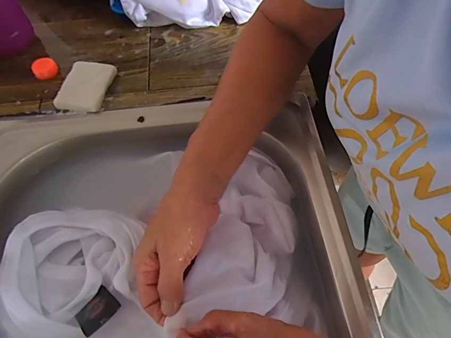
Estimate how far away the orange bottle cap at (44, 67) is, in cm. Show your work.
Edges: (30, 68), (58, 68)
True size ≈ 3.8 cm
Apparent size = 58 − 30 = 28 px
Focal length ≈ 330 px
Distance = focal length × true size ÷ apparent size = 330 × 3.8 ÷ 28 = 44.8 cm
